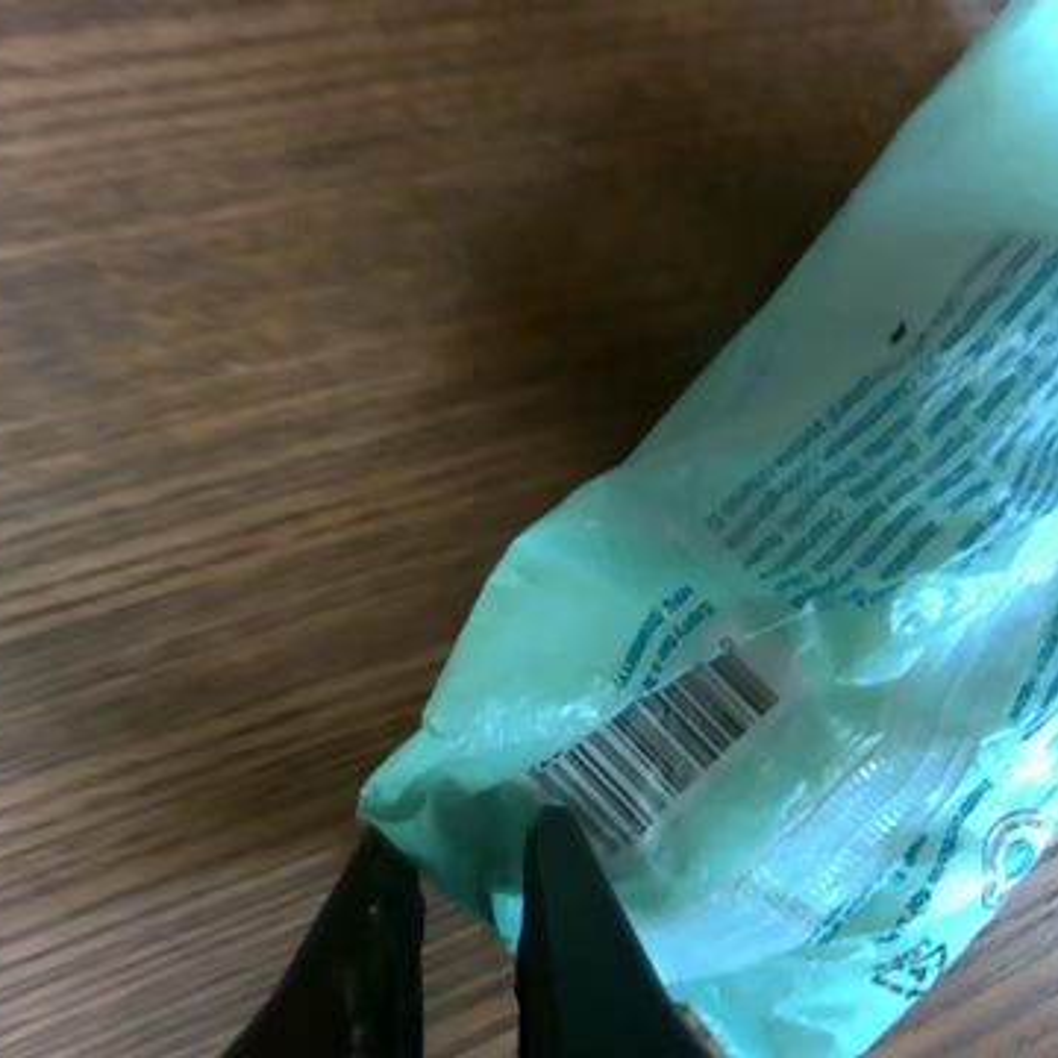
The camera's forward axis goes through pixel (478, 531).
(1) Hey, could you tell me where the packet sits relative to the gripper camera? Give me x, y, z in centimeters, with the axes defined as x right, y down, z forward.
Solution: 3.1, 0.9, 8.5
(2) Provide the 3D position vector of the barcode in the camera's frame, axes x right, y down, z forward, in centimeters.
Solution: 1.3, 2.2, 8.6
